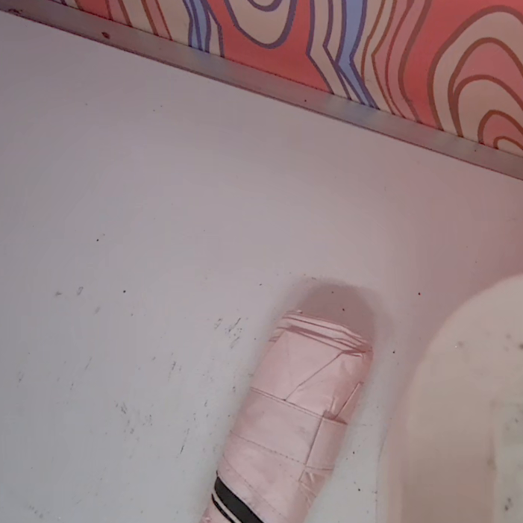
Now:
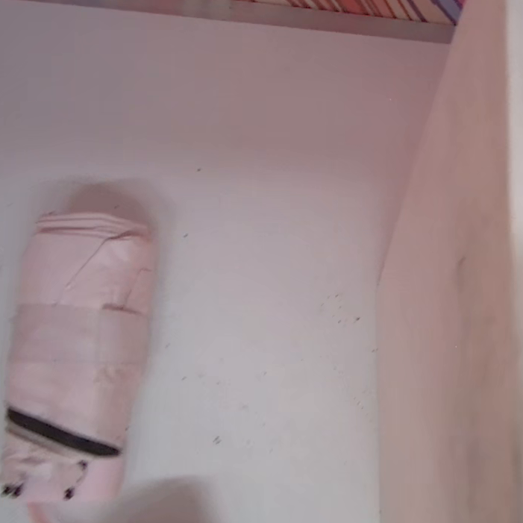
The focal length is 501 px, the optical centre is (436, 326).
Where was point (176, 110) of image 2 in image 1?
[412, 234]
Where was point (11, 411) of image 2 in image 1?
[219, 484]
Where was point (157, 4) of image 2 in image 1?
[413, 134]
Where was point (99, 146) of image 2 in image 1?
[342, 251]
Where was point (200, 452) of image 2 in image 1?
out of view
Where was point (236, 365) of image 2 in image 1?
hidden
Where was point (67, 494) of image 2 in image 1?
out of view
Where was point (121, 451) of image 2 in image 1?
out of view
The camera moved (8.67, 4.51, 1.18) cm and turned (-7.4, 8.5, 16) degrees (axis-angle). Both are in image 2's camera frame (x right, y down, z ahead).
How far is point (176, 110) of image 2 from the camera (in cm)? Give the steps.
Match in image 1: (412, 234)
Lens distortion: small, but non-square pixels can throw off triangulation
Depth by eye ≈ 35.7 cm
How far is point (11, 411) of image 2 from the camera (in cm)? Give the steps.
Match in image 1: (219, 484)
Lens distortion: small, but non-square pixels can throw off triangulation
Depth by eye ≈ 27.1 cm
